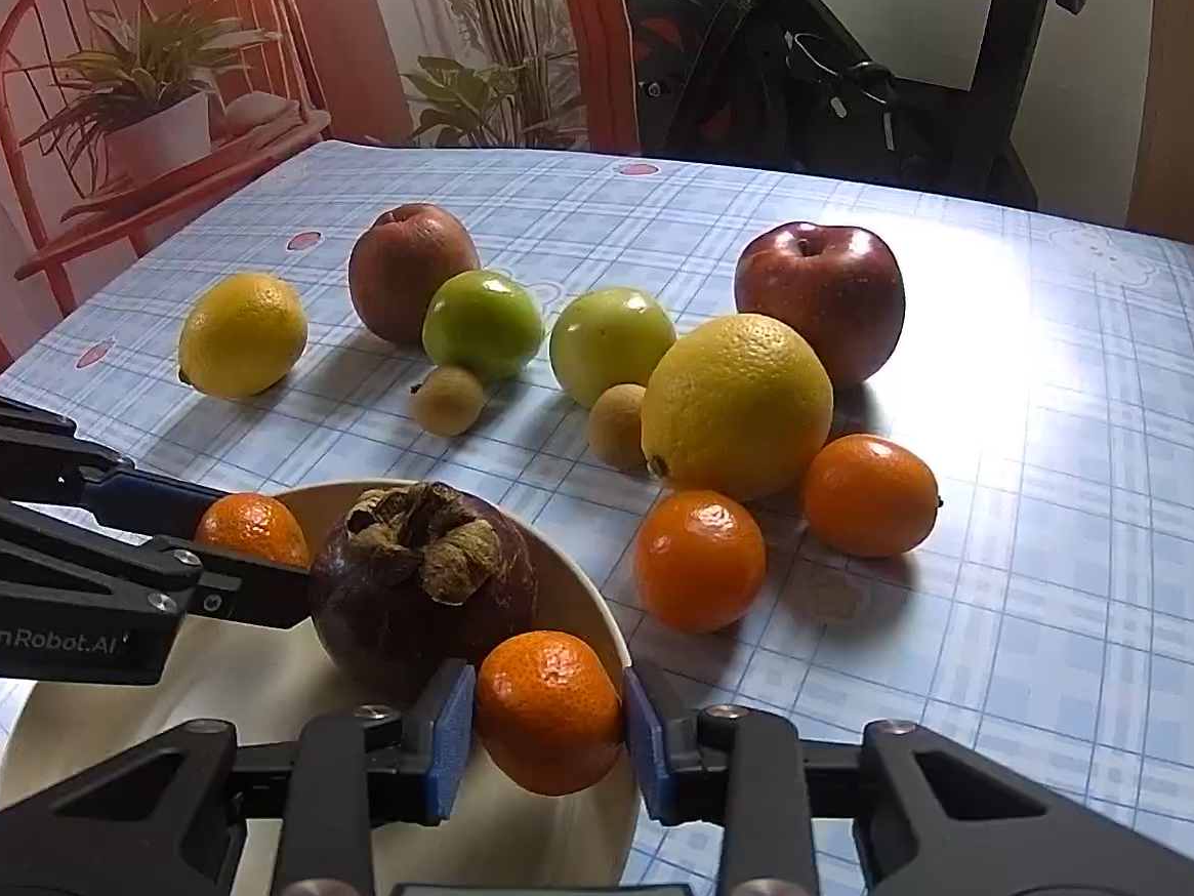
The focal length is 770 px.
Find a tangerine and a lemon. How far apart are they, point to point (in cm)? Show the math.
Tangerine: at (699, 547), depth ≈ 20.7 cm
Lemon: at (739, 400), depth ≈ 22.3 cm
Difference in the image plane ≈ 4.5 cm
Depth difference = 22.3 − 20.7 = 1.6 cm
Total distance = √(difference in the image plane² + depth difference²) = √(4.5² + 1.6²) = 4.8 cm
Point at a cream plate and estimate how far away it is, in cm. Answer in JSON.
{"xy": [55, 728], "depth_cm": 20.6}
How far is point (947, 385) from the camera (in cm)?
27.7
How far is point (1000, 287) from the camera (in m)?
0.320
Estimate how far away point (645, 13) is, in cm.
113.5
